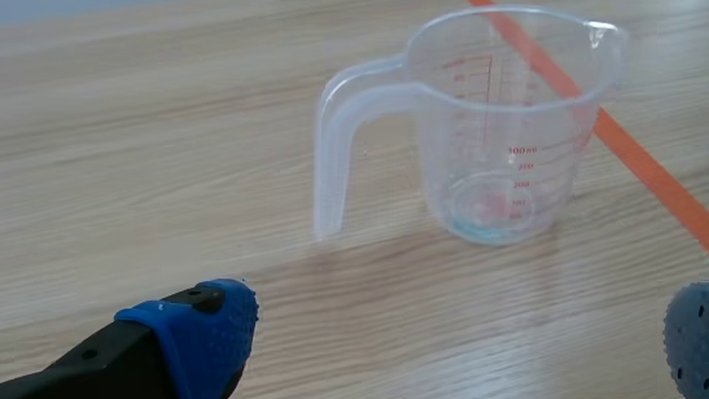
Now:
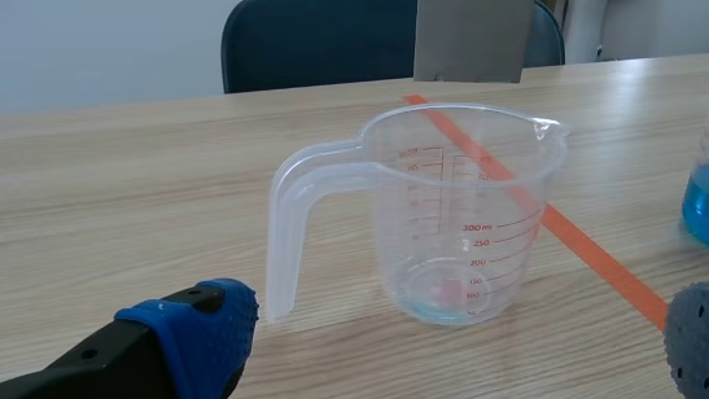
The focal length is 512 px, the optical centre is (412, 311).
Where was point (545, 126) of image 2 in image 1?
[600, 33]
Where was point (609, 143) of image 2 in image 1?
[678, 31]
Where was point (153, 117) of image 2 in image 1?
[192, 17]
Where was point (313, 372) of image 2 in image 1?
[360, 289]
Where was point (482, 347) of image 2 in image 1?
[523, 266]
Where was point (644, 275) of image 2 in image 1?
[697, 189]
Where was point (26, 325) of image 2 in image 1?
[101, 243]
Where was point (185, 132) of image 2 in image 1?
[226, 34]
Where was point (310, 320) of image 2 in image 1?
[357, 237]
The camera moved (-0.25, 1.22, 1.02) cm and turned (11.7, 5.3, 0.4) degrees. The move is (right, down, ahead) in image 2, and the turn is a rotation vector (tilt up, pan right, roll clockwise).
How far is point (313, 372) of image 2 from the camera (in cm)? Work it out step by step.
Same point in image 1: (360, 289)
Lens distortion: small
Without the rotation = (360, 289) rotated by (-11.7, -5.3, -0.4) degrees = (311, 395)
Shift in y = 395 - 372 = 23 px
Pixels from centre = 395 - 311 = 84 px
Depth = (focal length · move down - pixels from centre · move ahead) / shift = (512 · 1.22 - 84 · 1.02) / 23 = (624.64 - 85.68) / 23 = 538.96 / 23 = 23.4 cm
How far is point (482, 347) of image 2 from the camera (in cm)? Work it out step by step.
Same point in image 1: (523, 266)
Lens distortion: small
Without the rotation = (523, 266) rotated by (-11.7, -5.3, -0.4) degrees = (474, 370)
Shift in y = 370 - 347 = 23 px
Pixels from centre = 370 - 311 = 59 px
Depth = (focal length · move down - pixels from centre · move ahead) / shift = (512 · 1.22 - 59 · 1.02) / 23 = (624.64 - 60.18) / 23 = 564.46 / 23 = 24.5 cm
